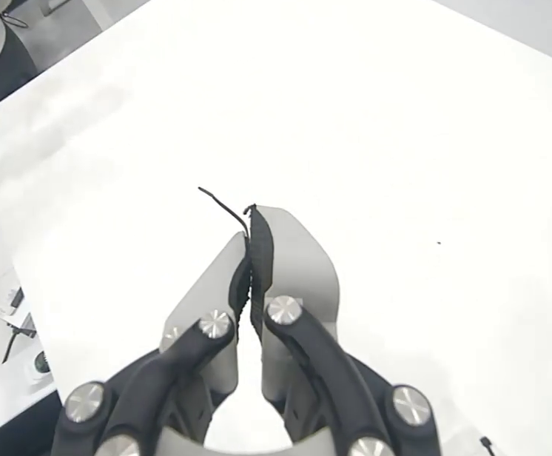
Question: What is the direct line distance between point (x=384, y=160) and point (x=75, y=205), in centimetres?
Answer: 35.6

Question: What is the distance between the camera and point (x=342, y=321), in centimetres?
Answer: 28.8

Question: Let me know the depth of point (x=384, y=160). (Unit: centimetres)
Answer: 34.3

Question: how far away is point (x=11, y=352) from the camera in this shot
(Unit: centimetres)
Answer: 112.1

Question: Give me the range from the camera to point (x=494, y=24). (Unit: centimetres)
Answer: 118.2

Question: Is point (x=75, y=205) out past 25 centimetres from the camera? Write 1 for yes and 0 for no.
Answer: 1

